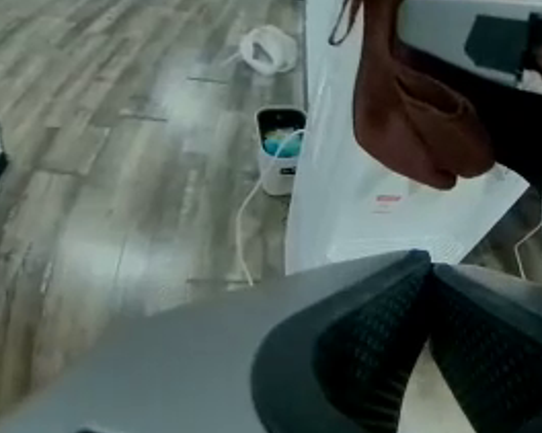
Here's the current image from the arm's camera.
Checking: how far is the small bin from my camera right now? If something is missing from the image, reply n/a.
~94.7 cm
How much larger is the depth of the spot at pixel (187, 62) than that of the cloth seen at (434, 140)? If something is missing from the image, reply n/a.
~134.4 cm
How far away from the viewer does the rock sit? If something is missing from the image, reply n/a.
n/a
